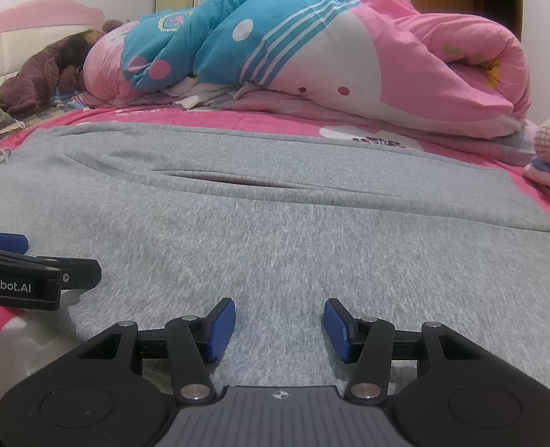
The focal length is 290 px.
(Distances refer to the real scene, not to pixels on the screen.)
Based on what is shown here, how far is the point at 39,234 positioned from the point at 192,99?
1.922ft

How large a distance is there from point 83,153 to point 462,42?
0.71 metres

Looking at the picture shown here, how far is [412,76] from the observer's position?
1.361 ft

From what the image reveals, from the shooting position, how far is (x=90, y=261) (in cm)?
15.5

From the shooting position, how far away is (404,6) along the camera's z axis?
1.872 ft

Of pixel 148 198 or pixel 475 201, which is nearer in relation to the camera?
pixel 148 198

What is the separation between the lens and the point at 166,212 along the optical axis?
0.723 feet

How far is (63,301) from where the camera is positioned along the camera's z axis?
144 mm

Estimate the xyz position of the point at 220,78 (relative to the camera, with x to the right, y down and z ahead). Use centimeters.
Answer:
(-13.4, -35.4, 63.9)

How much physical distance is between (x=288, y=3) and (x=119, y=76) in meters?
0.53

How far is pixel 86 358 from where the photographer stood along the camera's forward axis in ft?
0.21

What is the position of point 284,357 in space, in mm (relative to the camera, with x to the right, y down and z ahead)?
(4, 64, 129)

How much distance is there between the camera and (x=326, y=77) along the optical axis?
19.32 inches

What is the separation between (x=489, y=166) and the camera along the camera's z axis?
0.46 m

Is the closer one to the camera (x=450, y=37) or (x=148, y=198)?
(x=148, y=198)

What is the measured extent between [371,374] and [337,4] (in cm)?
58.7

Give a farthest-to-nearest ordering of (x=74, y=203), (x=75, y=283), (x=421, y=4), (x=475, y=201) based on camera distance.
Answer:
(x=421, y=4) > (x=475, y=201) > (x=74, y=203) > (x=75, y=283)
